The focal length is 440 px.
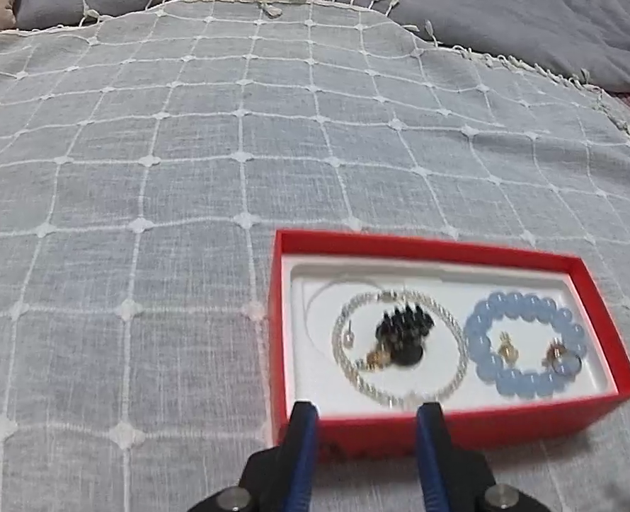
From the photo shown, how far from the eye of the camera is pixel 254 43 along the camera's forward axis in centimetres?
49.5

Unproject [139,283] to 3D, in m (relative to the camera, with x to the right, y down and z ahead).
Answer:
(-0.102, 0.013, 0.238)

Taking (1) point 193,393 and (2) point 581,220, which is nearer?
(1) point 193,393

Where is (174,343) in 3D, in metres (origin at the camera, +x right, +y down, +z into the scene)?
(-0.074, 0.044, 0.216)

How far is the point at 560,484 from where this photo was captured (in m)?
0.18

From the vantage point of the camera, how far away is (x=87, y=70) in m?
0.42

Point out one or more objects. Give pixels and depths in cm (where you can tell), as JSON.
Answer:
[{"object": "grey checked throw", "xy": [100, 216], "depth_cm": 27.0}, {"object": "blue bead bracelet", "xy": [525, 384]}, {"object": "red box", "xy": [454, 425]}, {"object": "pearl strand", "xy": [458, 368]}, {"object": "ring", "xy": [564, 363]}]

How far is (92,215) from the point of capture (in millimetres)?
269

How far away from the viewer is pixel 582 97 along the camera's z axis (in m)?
0.61

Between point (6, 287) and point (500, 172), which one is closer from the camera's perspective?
point (6, 287)

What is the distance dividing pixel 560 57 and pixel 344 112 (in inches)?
21.27

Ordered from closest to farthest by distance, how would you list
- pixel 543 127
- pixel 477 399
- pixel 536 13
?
pixel 477 399, pixel 543 127, pixel 536 13

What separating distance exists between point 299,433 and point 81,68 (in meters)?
0.50

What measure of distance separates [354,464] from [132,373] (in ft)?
0.39

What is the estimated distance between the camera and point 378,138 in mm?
377

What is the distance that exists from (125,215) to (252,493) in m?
0.24

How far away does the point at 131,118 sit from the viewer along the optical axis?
0.35 meters

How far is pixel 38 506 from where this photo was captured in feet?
0.48
